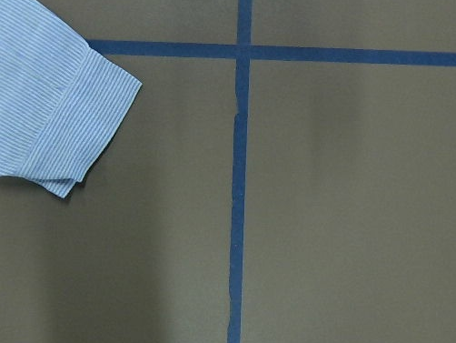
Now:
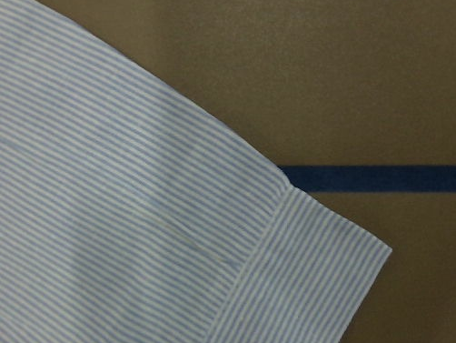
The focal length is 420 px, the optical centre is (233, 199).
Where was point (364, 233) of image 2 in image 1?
[127, 74]
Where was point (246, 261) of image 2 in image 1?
[67, 87]
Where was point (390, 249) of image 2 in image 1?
[140, 83]
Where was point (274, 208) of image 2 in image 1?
[81, 60]
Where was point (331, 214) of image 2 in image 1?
[110, 63]
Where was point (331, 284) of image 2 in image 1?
[111, 100]
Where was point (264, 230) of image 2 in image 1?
[76, 71]
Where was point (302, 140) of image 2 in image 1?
[97, 25]
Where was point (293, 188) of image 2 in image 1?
[90, 49]
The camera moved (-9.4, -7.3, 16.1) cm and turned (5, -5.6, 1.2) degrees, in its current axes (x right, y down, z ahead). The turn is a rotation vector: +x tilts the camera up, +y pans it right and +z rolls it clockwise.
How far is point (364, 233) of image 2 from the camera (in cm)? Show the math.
Same point in image 1: (127, 74)
Lens distortion: small
Without the rotation = (127, 74) rotated by (-5, 5.6, -1.2) degrees = (169, 117)
Parallax in x = 169 − 364 = -195 px
Pixels from centre = 169 − 233 = -64 px
Depth = (focal length × move right − pixels from centre × move ahead) / parallax = (420 × (-9.4) − (-64) × 16.1) / (-195) = (-3948 − (-1030.4)) / (-195) = -2917.6 / (-195) = 15.0 cm
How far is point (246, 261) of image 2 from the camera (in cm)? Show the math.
Same point in image 1: (67, 87)
Lens distortion: small
Without the rotation = (67, 87) rotated by (-5, 5.6, -1.2) degrees = (114, 131)
Parallax in x = 114 − 246 = -132 px
Pixels from centre = 114 − 233 = -119 px
Depth = (focal length × move right − pixels from centre × move ahead) / parallax = (420 × (-9.4) − (-119) × 16.1) / (-132) = (-3948 − (-1915.9)) / (-132) = -2032.1 / (-132) = 15.4 cm
